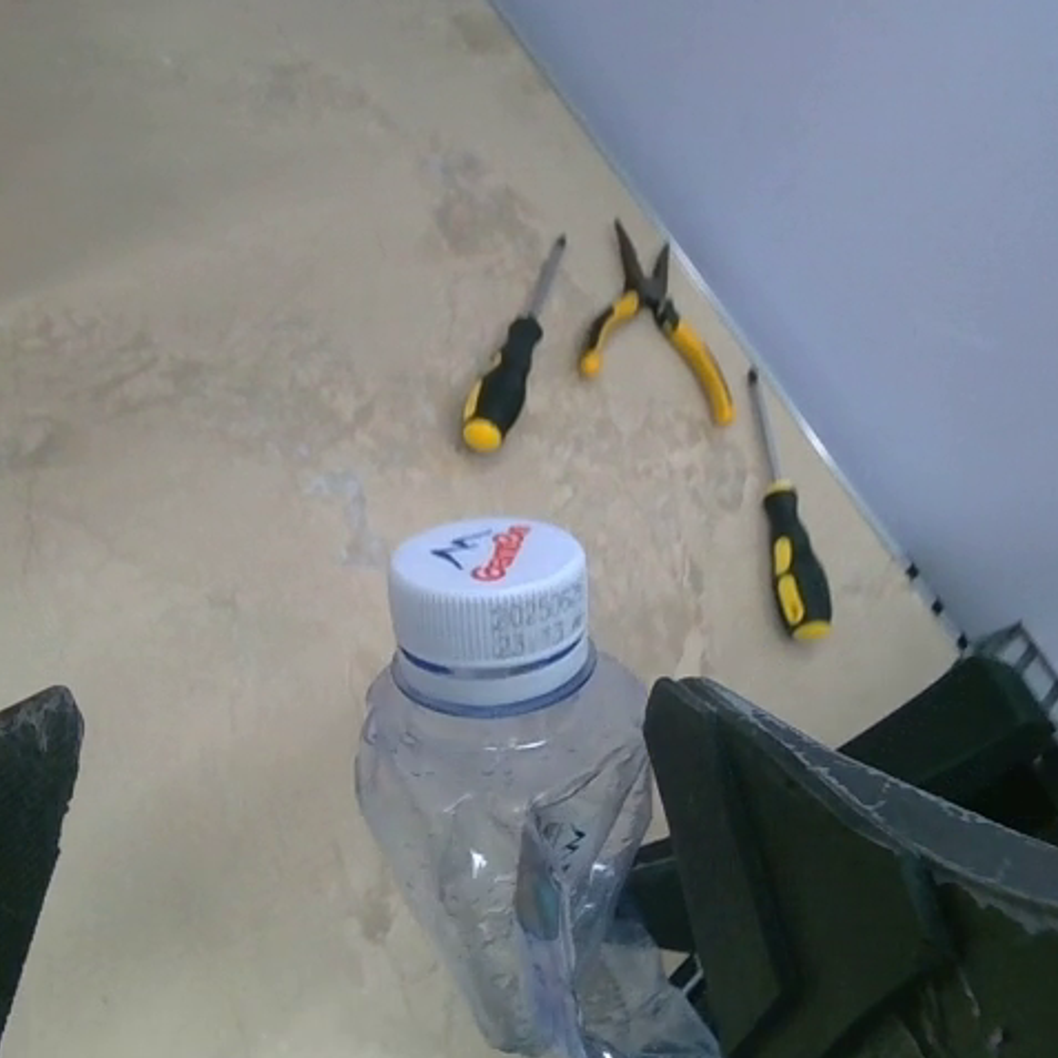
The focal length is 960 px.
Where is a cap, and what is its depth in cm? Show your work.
Location: (491, 571)
Endpoints: (391, 611), (586, 611)
Size in the image = 586 - 391 = 195 px
Actual size ≈ 3.2 cm
Depth = focal length · actual size / size in the image = 960 · 3.2 / 195 = 15.8 cm
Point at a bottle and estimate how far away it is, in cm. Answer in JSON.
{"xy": [504, 710], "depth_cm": 15.6}
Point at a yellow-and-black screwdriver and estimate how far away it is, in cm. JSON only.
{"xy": [799, 582], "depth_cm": 55.7}
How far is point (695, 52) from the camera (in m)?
0.674
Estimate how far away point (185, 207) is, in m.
0.507
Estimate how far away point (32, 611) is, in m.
0.386
